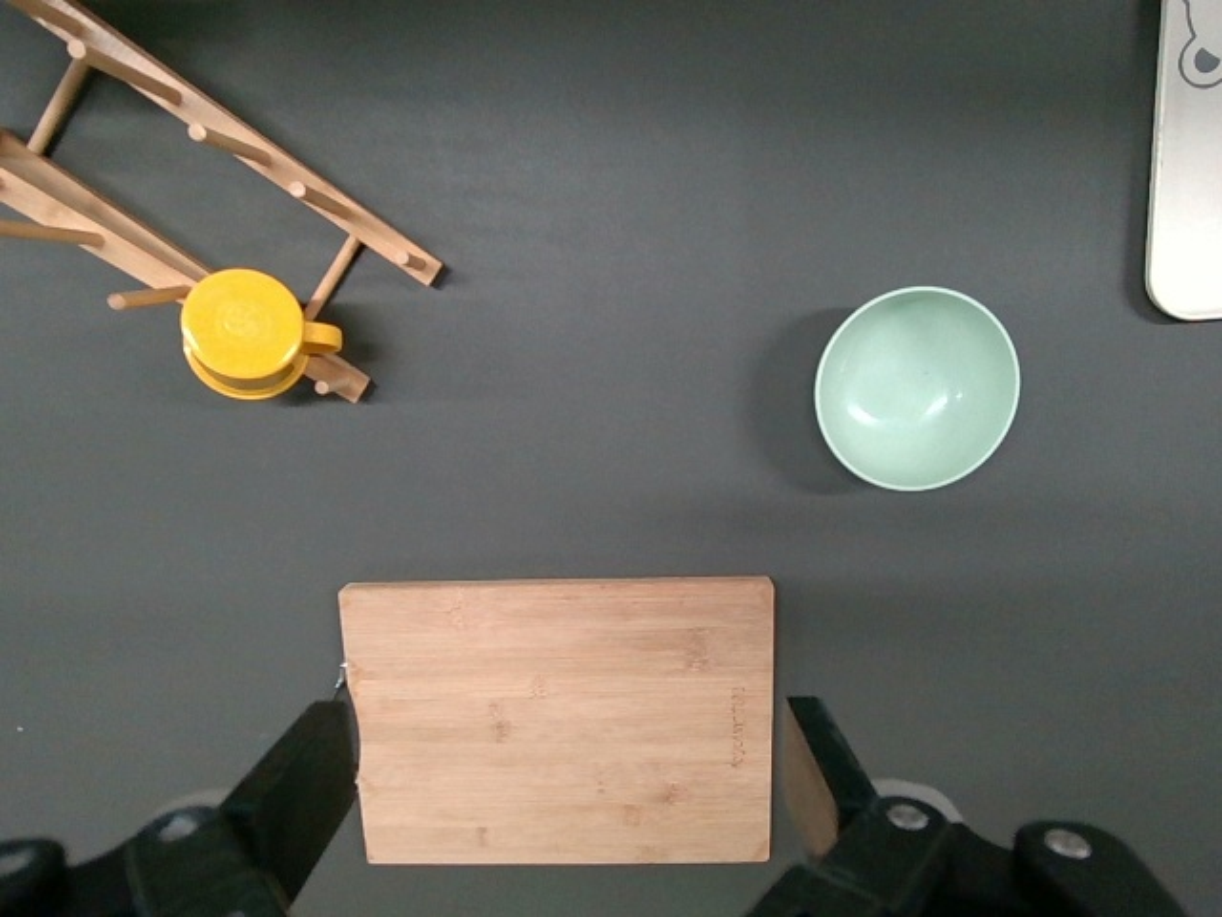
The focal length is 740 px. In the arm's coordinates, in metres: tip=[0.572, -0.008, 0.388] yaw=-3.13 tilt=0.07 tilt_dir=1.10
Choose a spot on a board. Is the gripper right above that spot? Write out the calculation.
Board: pixel (548, 721)
Where the gripper would land: (620, 469)
Error right in the picture: about -0.060 m
Error up in the picture: about -0.196 m
Picture right, in the arm's axes = (cos(yaw), sin(yaw)) = (cos(-3.13), sin(-3.13)) = (-1.000, -0.012)
Picture up, in the arm's axes = (-sin(yaw), cos(yaw)) = (0.012, -1.000)
Move = error right * picture right + error up * picture up = -0.060 * (-1.000, -0.012) + (-0.196) * (0.012, -1.000) = (0.058, 0.197) m
New position = tip + move = (0.572, -0.008) + (0.058, 0.197) = (0.630, 0.189) m
Length of the move = sqrt(0.058^2 + 0.197^2) = 0.205 m
Lined up (within 0.02 m)? 0.205 >= 0.02, so no
